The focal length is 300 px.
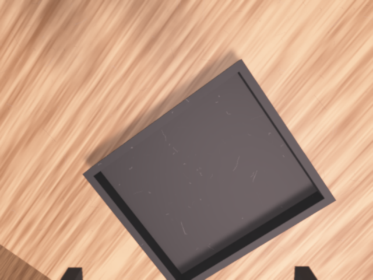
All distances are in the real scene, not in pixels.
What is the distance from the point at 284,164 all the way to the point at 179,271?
0.148 m

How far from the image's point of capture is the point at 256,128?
0.890 ft

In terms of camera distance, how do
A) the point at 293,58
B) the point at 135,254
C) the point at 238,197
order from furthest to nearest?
1. the point at 135,254
2. the point at 238,197
3. the point at 293,58

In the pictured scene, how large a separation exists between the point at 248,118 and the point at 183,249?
142 millimetres

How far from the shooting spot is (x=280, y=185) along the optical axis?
281mm

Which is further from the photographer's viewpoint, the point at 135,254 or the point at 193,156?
the point at 135,254

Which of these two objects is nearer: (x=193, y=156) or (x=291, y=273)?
(x=193, y=156)

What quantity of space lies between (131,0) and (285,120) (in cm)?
16.9

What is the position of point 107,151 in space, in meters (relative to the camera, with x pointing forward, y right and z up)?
(0.286, -0.074, -0.011)

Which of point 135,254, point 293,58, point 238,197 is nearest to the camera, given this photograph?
point 293,58

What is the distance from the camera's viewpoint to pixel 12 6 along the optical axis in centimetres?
26.4

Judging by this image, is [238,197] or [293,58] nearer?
[293,58]

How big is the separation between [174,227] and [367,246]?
0.612 feet

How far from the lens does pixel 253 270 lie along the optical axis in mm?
303

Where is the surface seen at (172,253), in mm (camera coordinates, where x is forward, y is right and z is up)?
(300, -14, -112)

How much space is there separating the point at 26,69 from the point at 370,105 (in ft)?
1.008

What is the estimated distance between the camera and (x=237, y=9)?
0.255 m

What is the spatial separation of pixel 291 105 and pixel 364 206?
119mm

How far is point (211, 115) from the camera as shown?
27.1cm

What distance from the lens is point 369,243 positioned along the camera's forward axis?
29.1 centimetres

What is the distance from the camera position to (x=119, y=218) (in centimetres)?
27.6

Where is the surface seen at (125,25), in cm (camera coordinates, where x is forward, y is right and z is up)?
(26.3, -5.3, 9.9)

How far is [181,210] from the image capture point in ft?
0.953
